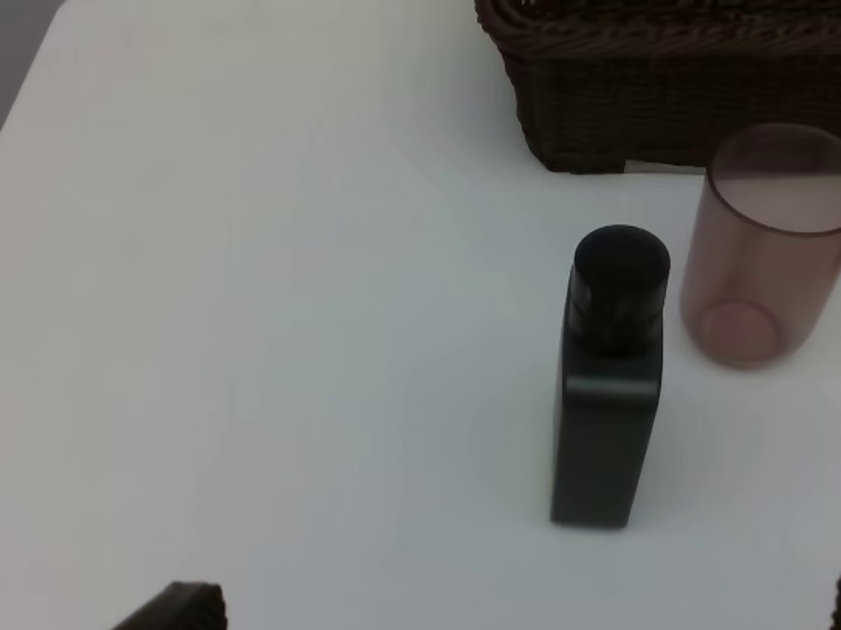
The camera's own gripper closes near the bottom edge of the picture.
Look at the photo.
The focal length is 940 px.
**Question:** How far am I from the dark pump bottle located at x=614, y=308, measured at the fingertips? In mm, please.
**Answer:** Approximately 184 millimeters.

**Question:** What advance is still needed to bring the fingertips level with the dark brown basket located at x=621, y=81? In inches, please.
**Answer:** About 14.2 inches along the axis.

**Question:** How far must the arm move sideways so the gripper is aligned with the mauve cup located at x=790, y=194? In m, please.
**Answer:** Probably 0.120 meters right.

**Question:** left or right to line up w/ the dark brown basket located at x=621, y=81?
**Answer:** Right for the dark brown basket located at x=621, y=81.

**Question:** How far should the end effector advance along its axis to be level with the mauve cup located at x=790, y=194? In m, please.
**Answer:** Roughly 0.295 meters ahead of the tips.

